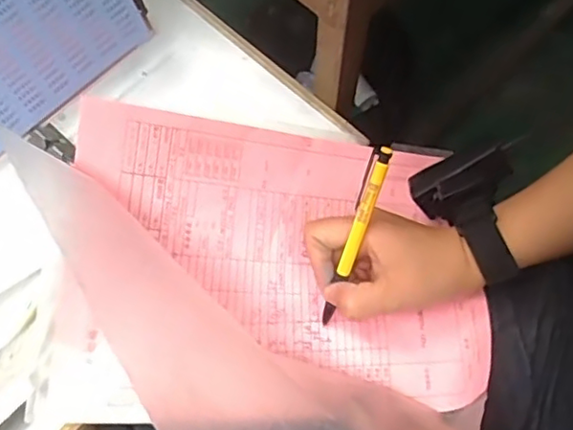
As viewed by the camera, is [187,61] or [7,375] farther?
[187,61]

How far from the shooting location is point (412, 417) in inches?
15.81

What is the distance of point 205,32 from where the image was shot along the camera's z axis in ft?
1.777

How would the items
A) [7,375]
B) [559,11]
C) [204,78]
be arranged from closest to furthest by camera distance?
[7,375] → [204,78] → [559,11]

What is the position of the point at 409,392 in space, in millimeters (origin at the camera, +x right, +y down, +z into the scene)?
(84, 121, 422)

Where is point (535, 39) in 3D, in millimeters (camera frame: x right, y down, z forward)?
(438, -308, 1091)

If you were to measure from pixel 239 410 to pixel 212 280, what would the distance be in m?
0.155

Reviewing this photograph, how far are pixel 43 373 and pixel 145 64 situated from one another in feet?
0.871

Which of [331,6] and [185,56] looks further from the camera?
[185,56]

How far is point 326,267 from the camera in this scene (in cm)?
41.4

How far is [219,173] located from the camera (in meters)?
0.450

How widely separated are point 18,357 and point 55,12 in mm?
243

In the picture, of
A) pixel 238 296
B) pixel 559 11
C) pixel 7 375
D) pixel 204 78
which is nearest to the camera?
pixel 7 375

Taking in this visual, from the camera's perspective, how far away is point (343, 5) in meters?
0.399

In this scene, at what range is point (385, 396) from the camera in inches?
15.83

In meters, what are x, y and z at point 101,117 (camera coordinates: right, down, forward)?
(-0.120, -0.064, 0.409)

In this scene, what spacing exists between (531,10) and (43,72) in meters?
1.042

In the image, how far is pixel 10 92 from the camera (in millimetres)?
456

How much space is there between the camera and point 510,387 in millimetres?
434

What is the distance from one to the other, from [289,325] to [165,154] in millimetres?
148

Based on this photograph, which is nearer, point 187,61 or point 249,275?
point 249,275

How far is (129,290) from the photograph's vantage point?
1.050 ft

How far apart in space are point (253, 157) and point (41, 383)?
8.26 inches
